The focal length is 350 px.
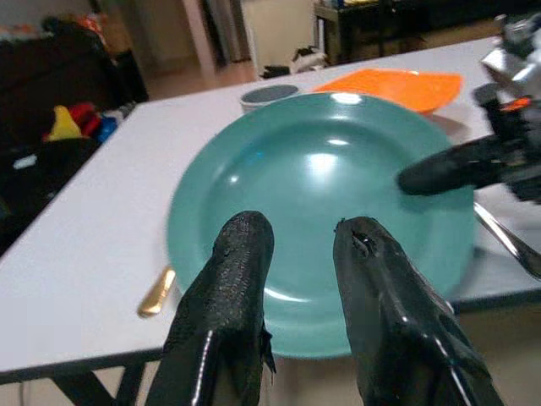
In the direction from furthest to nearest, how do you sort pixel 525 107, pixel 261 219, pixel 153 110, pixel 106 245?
pixel 153 110 → pixel 106 245 → pixel 525 107 → pixel 261 219

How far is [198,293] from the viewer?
6.6 centimetres

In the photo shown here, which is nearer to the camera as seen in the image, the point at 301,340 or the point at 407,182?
the point at 301,340

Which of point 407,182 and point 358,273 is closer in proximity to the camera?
point 358,273

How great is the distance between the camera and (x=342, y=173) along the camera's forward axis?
29.2 centimetres

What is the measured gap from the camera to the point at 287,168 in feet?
1.001

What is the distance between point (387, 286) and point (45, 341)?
12.20 inches

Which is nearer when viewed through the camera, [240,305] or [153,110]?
[240,305]

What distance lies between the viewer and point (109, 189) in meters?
0.475

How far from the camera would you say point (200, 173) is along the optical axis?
298 millimetres

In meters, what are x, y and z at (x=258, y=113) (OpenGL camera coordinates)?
(-0.014, 0.082, -0.307)

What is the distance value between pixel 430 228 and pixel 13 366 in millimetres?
329

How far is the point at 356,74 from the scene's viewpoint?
0.519 m

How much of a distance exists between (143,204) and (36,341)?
0.186 m

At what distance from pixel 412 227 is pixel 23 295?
0.357 metres

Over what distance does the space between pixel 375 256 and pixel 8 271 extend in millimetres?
425

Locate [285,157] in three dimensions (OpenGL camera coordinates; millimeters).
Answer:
(10, 43, -307)

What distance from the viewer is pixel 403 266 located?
0.228 feet

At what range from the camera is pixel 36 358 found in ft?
0.866

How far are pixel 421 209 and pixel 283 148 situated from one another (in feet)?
0.414

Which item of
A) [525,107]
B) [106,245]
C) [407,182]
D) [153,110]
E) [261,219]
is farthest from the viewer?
[153,110]

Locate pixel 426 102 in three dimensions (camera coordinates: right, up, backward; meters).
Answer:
(0.198, 0.134, -0.444)

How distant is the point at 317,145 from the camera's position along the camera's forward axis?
11.92 inches
